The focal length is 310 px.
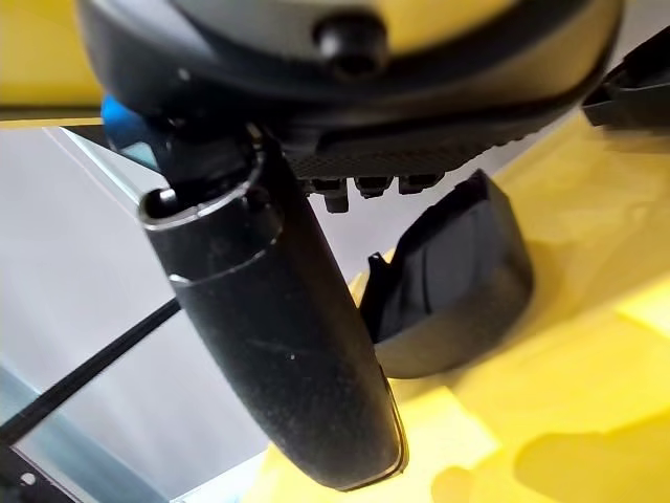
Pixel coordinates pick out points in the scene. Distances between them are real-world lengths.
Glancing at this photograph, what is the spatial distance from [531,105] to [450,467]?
6.18 inches

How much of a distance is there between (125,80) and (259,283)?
1.44 inches

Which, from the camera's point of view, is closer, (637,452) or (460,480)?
(637,452)

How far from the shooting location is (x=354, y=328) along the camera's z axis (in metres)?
0.066

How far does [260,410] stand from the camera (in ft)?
0.213

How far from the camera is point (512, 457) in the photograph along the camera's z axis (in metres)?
0.132

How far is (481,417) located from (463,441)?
1.5 centimetres

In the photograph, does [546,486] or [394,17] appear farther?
[546,486]

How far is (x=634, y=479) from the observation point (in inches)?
3.78

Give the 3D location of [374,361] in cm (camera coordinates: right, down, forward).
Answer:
(1.0, 2.4, 7.3)

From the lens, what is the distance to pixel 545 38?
0.045m

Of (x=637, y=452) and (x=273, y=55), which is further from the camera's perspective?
(x=637, y=452)

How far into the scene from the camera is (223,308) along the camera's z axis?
0.055 metres

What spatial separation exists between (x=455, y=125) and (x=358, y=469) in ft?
0.259

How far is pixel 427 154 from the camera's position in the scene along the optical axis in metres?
0.070

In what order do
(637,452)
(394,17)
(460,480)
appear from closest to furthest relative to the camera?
(394,17), (637,452), (460,480)

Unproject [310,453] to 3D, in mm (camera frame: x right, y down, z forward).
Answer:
(-5, 44, 71)

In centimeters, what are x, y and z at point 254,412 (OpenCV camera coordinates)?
(-1.6, 3.2, 6.6)

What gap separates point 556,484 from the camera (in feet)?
0.369

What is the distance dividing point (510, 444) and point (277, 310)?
138 mm

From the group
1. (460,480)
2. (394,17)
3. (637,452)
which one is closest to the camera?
(394,17)

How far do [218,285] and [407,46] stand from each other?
0.046m

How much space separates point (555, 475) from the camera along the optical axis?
0.379ft
